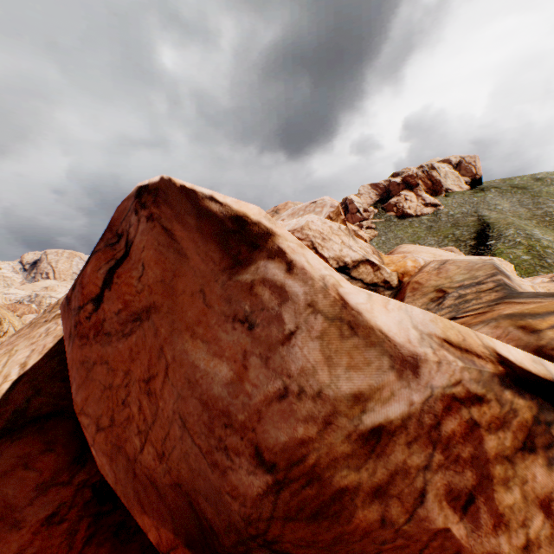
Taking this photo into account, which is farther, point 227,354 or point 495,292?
point 495,292

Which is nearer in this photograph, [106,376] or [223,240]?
[223,240]

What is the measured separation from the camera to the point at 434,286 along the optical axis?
48.9 ft

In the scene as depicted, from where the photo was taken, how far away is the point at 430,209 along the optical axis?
3100 inches

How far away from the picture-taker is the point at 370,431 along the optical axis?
409 centimetres

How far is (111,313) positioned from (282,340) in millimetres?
4625

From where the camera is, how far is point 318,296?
4492 millimetres

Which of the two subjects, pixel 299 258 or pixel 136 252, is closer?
pixel 299 258

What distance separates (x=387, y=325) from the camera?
4383 millimetres

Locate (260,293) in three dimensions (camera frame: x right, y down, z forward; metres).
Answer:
(-0.28, 0.28, 4.76)

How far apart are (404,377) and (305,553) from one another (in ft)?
10.5

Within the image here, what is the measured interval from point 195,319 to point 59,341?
28.3 feet

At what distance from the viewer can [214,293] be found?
5.20 metres

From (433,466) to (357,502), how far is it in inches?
48.7

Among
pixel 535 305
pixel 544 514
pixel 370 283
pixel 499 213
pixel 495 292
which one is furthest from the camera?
pixel 499 213

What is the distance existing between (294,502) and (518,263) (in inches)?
2173

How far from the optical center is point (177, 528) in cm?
553

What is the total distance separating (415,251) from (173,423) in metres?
29.4

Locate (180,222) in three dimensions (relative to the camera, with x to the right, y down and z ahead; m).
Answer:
(-2.00, -1.12, 5.73)

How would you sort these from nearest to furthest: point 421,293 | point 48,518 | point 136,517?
point 136,517 → point 48,518 → point 421,293

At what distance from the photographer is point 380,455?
408 centimetres

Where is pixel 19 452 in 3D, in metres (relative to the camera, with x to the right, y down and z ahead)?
(-7.31, 4.98, 7.86)

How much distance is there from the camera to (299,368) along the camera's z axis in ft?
14.4
